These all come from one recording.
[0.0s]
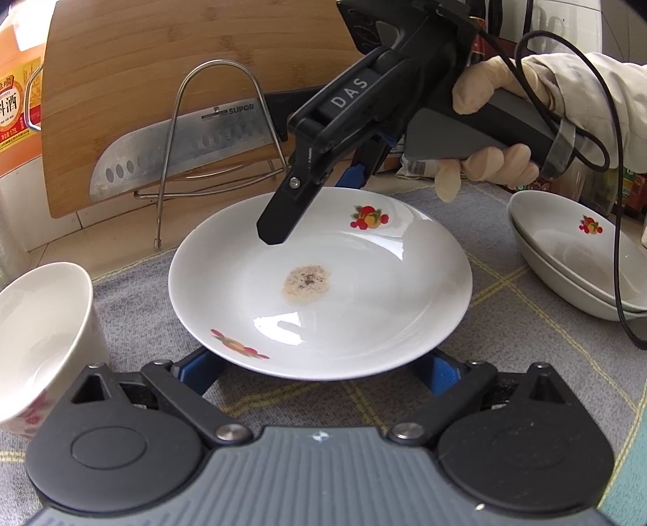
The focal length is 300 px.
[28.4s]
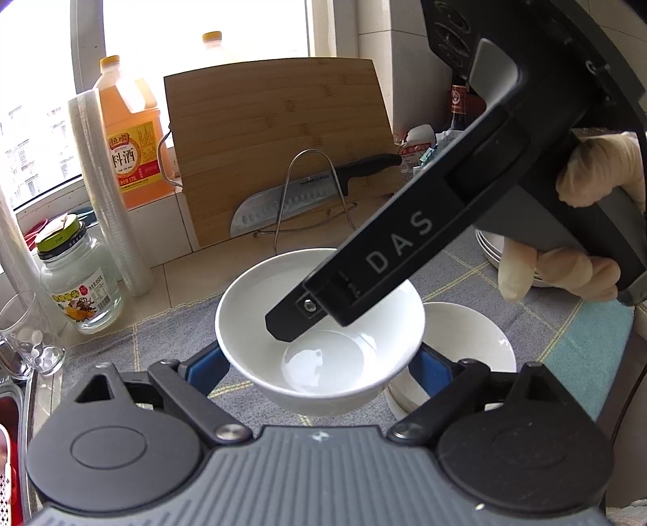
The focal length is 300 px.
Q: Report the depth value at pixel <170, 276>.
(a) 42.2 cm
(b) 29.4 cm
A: a
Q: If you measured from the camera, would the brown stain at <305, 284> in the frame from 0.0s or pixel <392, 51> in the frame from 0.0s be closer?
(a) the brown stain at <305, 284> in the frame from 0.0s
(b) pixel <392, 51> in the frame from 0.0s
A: b
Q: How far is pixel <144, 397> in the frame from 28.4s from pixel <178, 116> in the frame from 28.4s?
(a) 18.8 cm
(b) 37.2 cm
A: b
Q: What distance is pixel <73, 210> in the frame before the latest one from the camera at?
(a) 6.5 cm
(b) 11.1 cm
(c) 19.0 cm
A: c
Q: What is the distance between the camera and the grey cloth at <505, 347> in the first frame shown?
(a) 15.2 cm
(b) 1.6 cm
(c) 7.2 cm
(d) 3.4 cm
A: a
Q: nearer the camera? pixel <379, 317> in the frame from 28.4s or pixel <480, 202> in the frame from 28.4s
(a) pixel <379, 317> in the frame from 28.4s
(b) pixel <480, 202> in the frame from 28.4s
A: b
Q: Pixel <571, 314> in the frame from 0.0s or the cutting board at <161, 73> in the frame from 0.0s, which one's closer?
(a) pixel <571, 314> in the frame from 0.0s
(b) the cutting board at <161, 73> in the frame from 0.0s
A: a
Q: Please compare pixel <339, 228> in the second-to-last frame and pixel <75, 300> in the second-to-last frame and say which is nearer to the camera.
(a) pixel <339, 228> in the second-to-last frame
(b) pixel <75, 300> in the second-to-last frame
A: b
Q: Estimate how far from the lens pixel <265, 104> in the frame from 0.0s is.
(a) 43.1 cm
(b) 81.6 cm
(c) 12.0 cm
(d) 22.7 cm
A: d
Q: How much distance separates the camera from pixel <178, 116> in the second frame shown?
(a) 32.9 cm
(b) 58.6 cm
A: a
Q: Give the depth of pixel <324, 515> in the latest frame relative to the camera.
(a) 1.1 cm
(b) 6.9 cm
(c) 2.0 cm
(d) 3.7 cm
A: d
